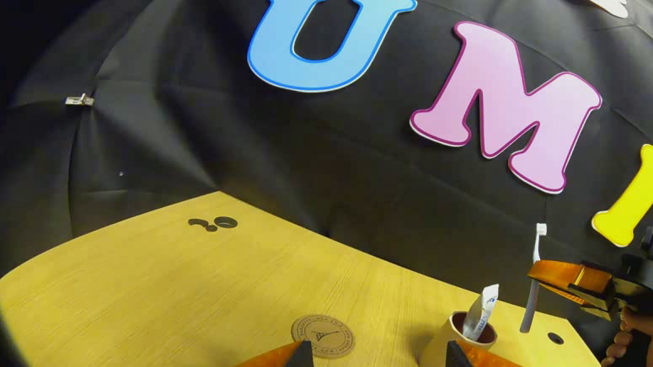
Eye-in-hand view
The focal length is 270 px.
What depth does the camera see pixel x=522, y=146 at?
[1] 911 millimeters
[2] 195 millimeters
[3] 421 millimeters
3
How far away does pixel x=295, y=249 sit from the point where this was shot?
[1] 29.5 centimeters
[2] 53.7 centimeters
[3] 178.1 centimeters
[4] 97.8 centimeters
2
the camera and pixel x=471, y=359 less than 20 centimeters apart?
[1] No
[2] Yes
2
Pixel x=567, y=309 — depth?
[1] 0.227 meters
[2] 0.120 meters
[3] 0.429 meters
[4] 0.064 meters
3
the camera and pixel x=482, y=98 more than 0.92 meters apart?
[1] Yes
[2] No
2
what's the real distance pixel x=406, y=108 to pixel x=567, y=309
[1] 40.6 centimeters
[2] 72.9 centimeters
2
